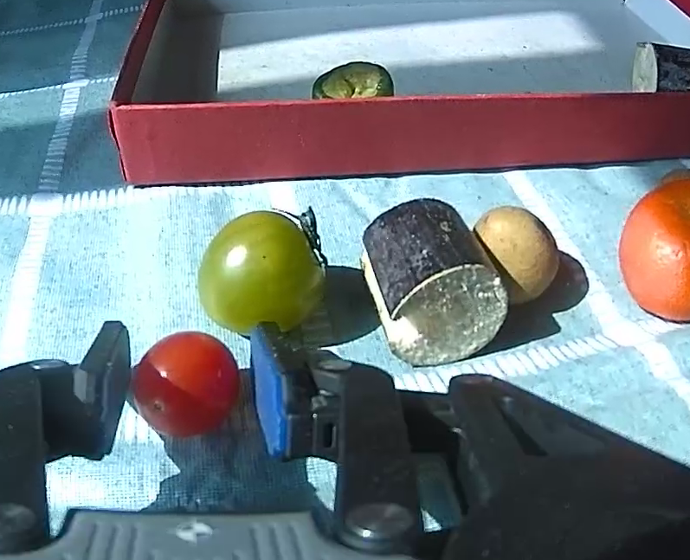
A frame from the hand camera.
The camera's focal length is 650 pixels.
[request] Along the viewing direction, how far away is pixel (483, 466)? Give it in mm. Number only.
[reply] 79
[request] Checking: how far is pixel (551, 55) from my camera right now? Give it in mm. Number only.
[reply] 327
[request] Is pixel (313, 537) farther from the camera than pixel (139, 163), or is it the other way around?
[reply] pixel (139, 163)
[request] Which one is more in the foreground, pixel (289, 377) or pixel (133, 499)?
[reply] pixel (289, 377)
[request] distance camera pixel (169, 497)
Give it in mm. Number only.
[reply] 142
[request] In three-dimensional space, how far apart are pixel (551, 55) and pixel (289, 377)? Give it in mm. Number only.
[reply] 282
